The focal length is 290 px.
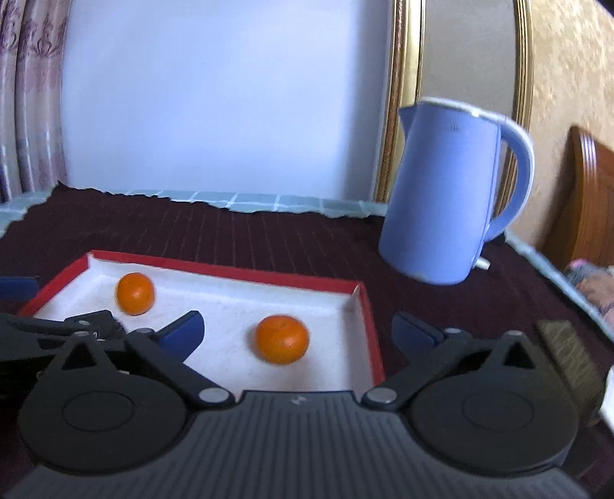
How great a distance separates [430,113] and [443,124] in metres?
0.022

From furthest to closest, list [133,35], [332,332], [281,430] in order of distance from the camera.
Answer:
[133,35] > [332,332] > [281,430]

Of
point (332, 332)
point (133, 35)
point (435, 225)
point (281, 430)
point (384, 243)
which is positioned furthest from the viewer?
point (133, 35)

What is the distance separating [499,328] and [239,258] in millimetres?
339

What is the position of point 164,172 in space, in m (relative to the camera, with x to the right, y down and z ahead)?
(-0.446, -0.242, 0.853)

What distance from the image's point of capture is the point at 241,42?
2.142ft

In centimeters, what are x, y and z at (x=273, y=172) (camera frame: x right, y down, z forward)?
(-7.6, -21.3, 82.1)

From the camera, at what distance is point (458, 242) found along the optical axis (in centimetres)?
33.3

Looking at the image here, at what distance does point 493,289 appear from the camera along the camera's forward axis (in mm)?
336

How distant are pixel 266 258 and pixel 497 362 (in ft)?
1.081

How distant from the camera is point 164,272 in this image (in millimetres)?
283

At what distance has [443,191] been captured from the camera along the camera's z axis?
317 millimetres

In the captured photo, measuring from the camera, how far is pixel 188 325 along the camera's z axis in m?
0.111

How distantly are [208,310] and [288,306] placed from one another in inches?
3.19

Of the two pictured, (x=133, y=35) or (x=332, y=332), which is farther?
(x=133, y=35)

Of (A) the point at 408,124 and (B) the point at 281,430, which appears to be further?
(A) the point at 408,124

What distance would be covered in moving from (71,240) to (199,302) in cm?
29.1

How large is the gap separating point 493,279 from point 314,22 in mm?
748

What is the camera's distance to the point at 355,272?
362 millimetres

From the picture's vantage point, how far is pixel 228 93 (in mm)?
726

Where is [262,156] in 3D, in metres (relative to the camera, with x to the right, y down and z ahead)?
(-0.107, -0.259, 0.802)

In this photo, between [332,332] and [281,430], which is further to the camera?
[332,332]

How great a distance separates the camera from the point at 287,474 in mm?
36
